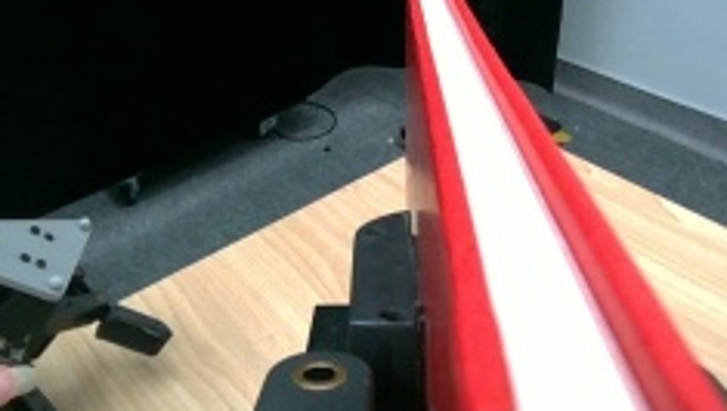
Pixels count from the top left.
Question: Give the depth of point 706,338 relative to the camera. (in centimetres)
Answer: 39.8 centimetres

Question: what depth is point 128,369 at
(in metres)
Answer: 0.433 metres

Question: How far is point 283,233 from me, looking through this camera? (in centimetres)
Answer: 52.8 centimetres

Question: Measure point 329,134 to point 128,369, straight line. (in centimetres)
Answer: 144.3 centimetres

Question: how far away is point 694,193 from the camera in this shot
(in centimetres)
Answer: 145.0 centimetres

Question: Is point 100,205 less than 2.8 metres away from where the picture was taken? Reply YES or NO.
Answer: YES

